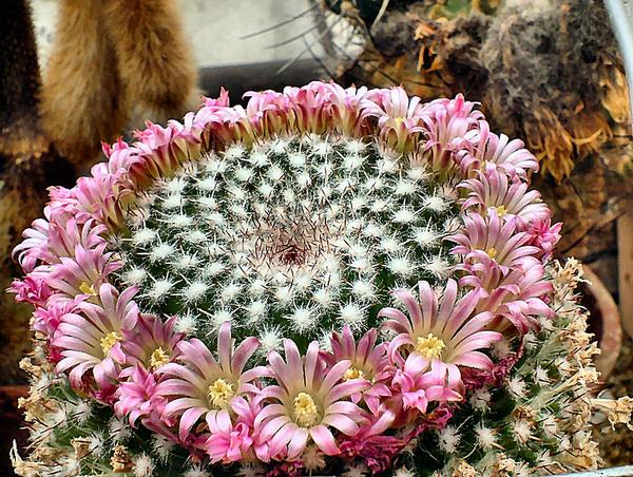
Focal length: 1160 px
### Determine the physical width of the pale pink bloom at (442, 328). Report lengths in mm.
18 mm

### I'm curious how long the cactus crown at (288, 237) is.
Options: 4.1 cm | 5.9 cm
5.9 cm

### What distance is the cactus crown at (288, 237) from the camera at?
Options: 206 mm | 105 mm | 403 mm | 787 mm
206 mm

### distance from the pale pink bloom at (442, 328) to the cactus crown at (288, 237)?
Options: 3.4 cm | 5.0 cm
3.4 cm

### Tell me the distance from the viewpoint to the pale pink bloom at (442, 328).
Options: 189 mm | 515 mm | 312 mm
189 mm

